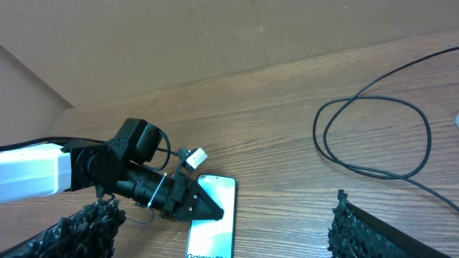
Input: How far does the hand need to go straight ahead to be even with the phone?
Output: 215 mm
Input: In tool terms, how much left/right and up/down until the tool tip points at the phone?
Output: 29 mm to the left and 264 mm down
